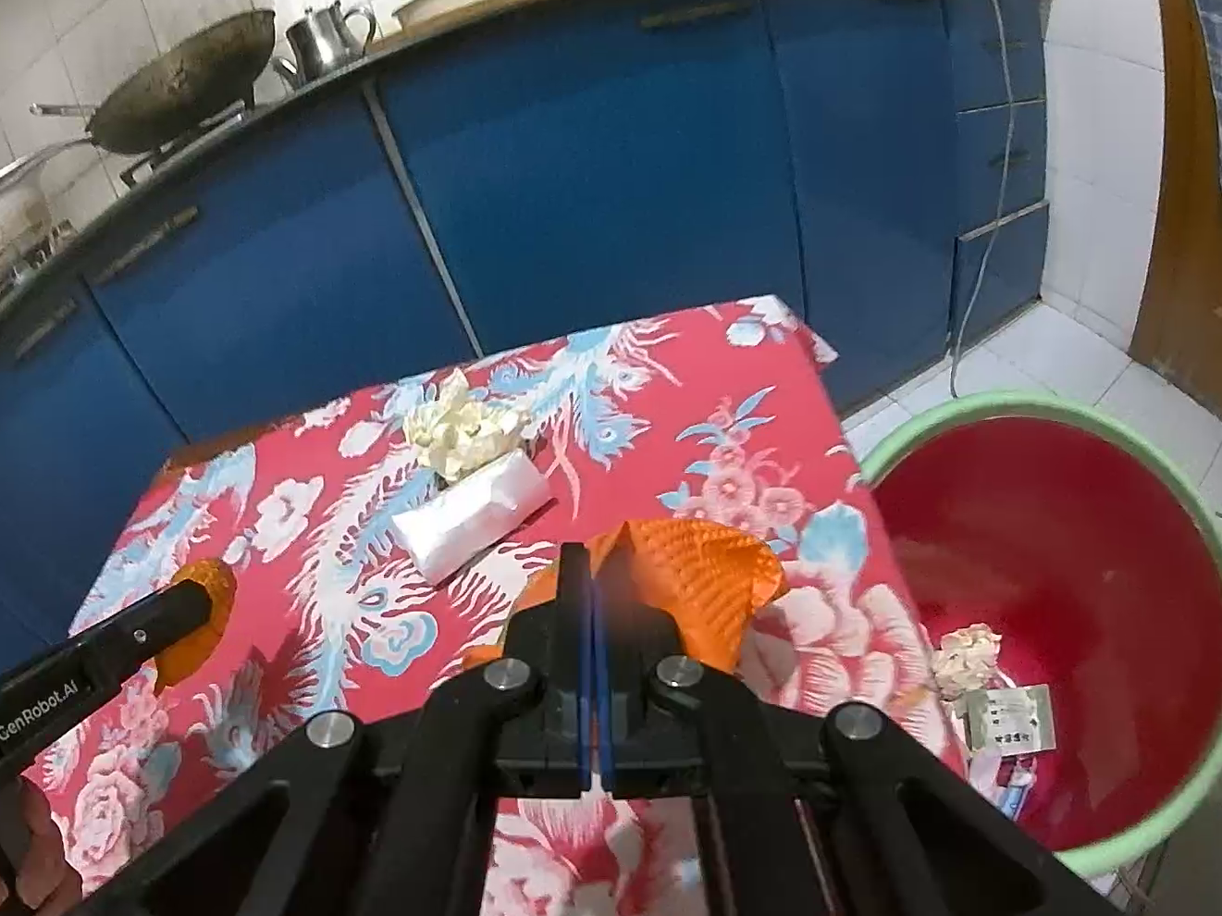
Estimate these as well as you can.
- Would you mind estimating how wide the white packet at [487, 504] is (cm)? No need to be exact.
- 3 cm
